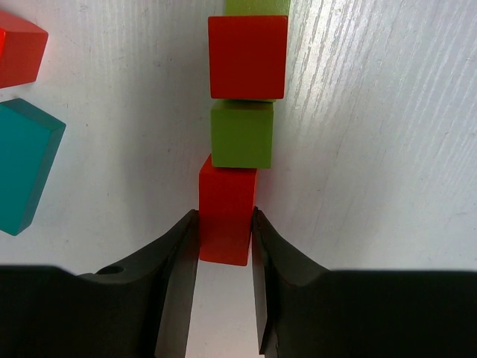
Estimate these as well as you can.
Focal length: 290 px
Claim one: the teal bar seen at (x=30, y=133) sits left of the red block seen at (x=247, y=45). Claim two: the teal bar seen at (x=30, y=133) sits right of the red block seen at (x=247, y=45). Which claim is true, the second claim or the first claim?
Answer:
The first claim.
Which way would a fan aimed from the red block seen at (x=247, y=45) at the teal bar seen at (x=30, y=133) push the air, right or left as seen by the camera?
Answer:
Left.
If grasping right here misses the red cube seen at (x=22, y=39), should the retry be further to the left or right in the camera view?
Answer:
Left.
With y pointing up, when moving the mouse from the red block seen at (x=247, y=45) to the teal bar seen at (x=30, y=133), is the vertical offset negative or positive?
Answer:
Negative.
